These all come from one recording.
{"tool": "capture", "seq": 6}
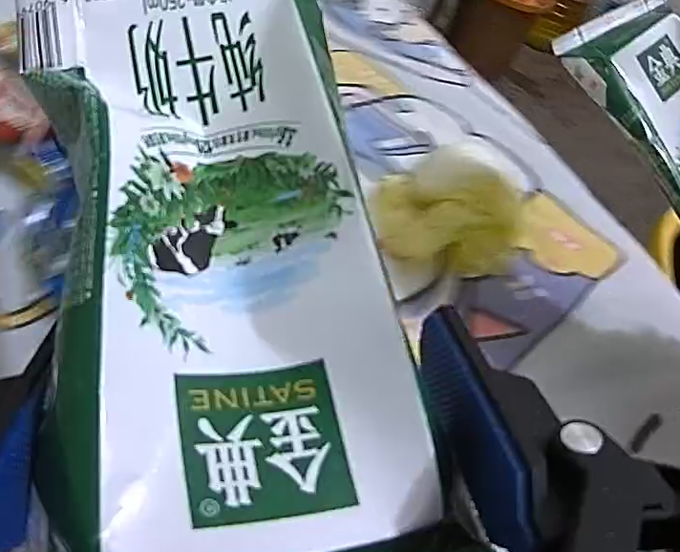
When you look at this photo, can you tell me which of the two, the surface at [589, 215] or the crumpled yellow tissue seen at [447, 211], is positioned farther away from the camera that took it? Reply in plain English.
That would be the surface at [589, 215].
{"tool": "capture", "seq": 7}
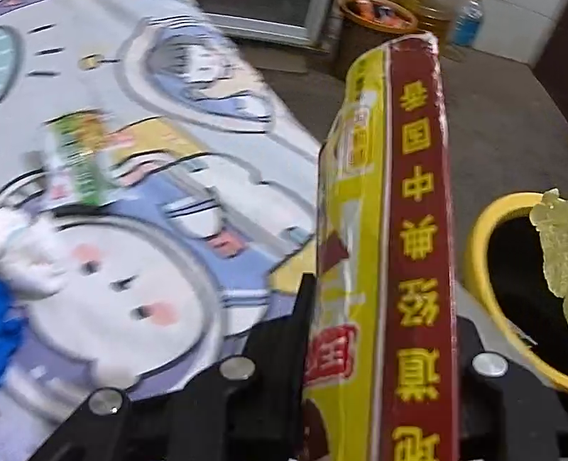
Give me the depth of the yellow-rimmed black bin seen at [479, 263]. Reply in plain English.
It's 40.2 cm away.
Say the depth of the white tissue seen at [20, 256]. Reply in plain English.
I'd estimate 24.0 cm.
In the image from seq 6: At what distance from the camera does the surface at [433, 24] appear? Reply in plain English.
It's about 143.8 cm away.
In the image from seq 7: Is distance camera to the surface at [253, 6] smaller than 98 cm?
no
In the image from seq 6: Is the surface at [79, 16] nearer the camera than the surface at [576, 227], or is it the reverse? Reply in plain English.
The closer one is the surface at [79, 16].
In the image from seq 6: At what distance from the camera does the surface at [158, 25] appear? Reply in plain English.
Approximately 11.3 cm.
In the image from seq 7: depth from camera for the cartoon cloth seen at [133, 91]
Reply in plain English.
Roughly 39.8 cm from the viewpoint.
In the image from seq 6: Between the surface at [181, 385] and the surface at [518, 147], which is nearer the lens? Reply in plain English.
Looks like the surface at [181, 385].
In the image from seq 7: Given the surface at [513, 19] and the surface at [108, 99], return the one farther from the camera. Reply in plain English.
The more distant is the surface at [513, 19].
